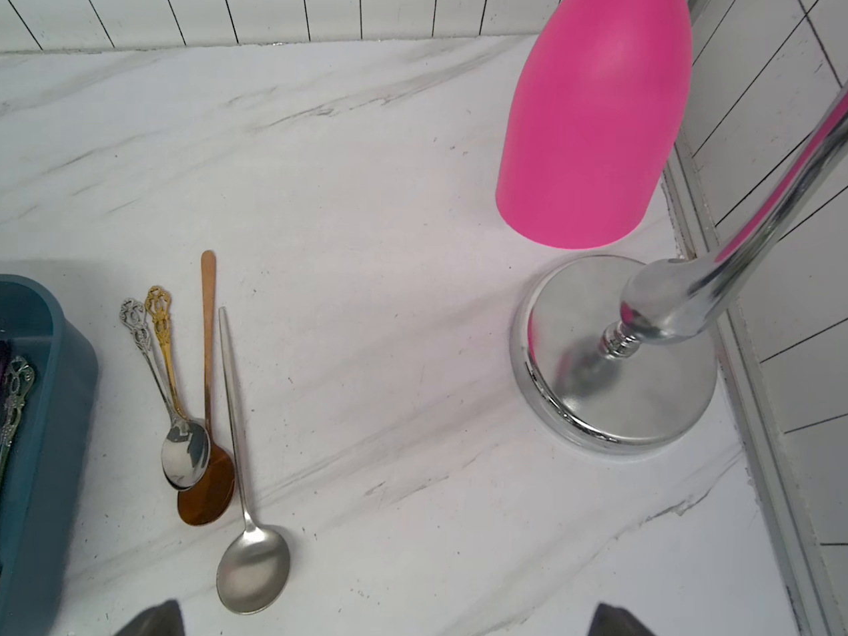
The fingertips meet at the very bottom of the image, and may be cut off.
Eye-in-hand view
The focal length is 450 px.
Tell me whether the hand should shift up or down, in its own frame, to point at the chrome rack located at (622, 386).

down

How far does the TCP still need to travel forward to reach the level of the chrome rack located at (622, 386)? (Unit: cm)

22.6 centimetres

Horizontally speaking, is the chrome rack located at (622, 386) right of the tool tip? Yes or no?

yes

